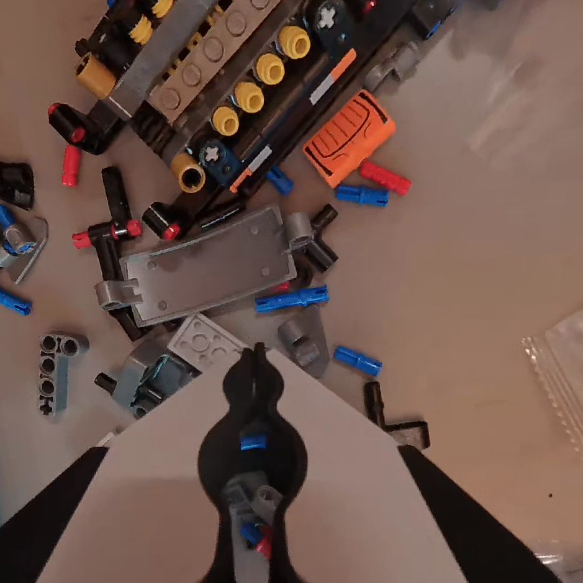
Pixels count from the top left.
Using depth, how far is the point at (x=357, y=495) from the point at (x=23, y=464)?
15.7 centimetres
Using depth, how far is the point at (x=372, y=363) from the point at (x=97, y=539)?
11.2 centimetres
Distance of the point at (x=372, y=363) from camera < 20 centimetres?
Yes
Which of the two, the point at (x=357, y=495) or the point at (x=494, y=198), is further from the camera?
The point at (x=494, y=198)
